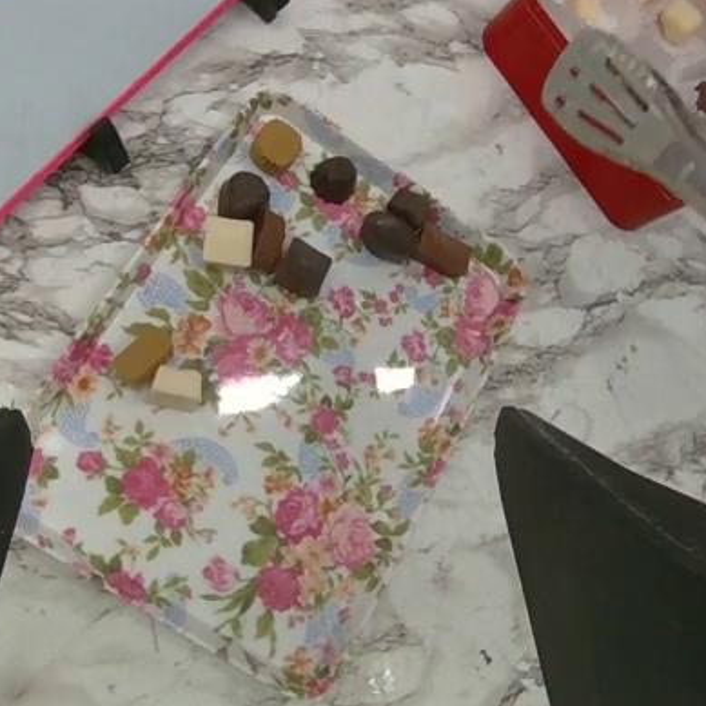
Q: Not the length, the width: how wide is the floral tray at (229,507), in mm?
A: Roughly 214 millimetres
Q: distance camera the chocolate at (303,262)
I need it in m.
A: Roughly 0.45 metres
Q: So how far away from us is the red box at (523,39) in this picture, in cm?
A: Roughly 53 centimetres
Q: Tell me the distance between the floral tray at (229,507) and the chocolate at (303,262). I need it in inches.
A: Roughly 6 inches
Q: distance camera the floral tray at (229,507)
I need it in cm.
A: Roughly 43 centimetres
